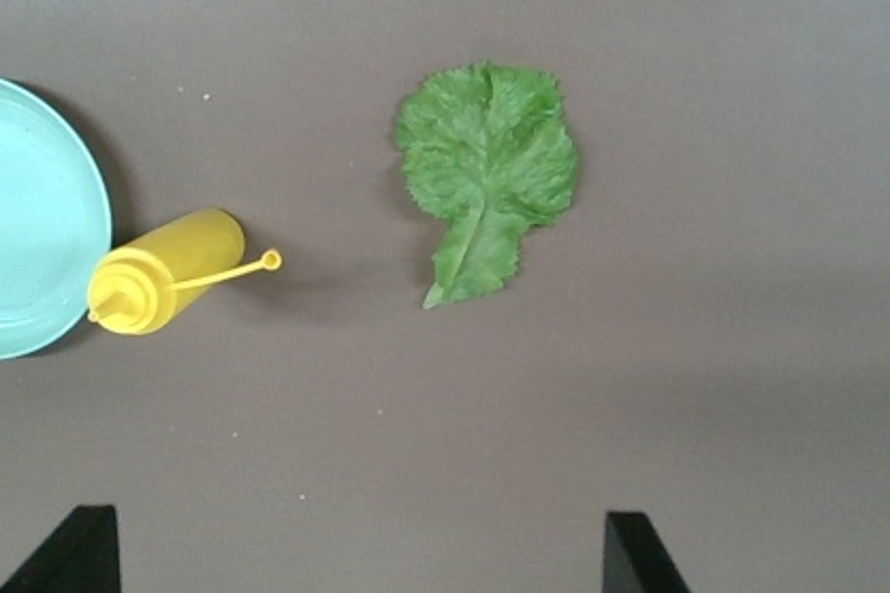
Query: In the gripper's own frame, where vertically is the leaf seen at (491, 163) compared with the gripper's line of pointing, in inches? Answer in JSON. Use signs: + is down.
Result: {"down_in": -2.3}
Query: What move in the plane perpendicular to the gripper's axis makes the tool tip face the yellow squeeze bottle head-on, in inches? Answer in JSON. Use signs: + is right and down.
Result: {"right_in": -5.1, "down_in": -0.2}
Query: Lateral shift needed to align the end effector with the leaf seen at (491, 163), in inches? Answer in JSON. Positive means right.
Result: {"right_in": 2.3}
